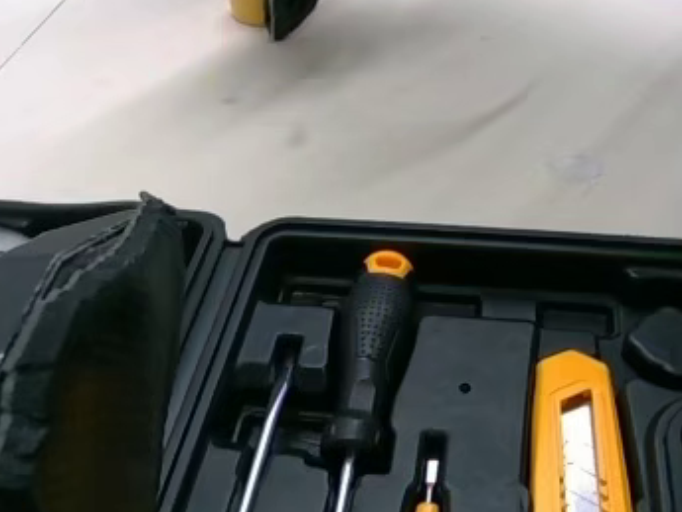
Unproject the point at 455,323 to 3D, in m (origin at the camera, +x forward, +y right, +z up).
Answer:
(0.258, 0.039, -0.022)

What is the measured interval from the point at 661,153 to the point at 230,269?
21.9 cm

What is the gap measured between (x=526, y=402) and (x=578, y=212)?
0.442 ft

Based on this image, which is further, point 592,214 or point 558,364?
point 592,214

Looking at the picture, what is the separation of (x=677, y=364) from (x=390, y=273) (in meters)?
0.100

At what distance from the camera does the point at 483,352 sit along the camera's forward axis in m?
0.248

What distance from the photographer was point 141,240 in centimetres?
8.3

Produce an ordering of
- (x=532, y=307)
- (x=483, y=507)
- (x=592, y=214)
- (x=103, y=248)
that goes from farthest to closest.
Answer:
(x=592, y=214), (x=532, y=307), (x=483, y=507), (x=103, y=248)

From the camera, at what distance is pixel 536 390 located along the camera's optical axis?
0.790 ft

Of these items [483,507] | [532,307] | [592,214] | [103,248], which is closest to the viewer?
[103,248]

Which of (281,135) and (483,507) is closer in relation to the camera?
(483,507)

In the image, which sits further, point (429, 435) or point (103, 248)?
point (429, 435)

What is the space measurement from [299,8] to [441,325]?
24.3 cm

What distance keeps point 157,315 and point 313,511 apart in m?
0.147

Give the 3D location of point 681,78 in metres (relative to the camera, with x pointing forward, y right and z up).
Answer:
(0.411, 0.185, 0.097)

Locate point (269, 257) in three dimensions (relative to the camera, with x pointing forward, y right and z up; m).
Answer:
(0.283, -0.025, -0.001)

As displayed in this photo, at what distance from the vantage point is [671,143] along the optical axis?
0.371 meters

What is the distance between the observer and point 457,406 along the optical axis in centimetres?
23.4

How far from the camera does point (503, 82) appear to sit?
1.380ft

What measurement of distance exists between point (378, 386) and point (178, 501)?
0.068m

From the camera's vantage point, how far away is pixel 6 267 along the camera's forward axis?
2.84 inches

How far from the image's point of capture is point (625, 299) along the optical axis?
26.7cm

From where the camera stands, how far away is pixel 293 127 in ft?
1.329
